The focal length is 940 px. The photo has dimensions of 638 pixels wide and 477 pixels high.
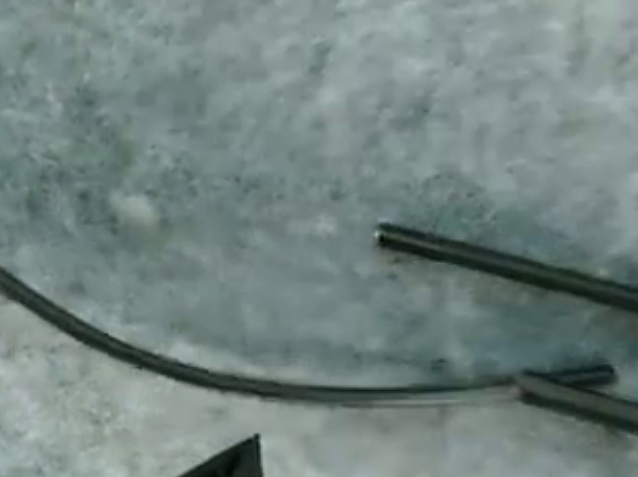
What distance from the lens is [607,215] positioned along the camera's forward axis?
14.8 centimetres

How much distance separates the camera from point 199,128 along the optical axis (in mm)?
151

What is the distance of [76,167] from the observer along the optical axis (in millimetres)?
153

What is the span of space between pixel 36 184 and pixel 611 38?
0.302ft

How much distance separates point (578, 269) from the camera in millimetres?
150

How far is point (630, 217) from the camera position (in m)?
0.148

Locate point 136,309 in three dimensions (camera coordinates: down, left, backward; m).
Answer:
(0.012, 0.030, -0.156)

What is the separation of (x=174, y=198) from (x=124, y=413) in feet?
0.126

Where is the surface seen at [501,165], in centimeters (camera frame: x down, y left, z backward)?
(-1.1, -2.8, -14.8)

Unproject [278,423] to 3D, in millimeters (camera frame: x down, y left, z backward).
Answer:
(31, 7, -158)

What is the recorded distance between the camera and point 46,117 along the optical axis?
152 millimetres

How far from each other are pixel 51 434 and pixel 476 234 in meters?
0.080

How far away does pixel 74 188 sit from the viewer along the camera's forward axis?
15.4 centimetres

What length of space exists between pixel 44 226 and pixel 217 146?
0.105 ft

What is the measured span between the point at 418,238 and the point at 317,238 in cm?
1.6

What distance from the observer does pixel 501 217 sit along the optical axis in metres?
0.149

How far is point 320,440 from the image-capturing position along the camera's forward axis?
15.8 centimetres

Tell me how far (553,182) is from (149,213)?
0.211ft
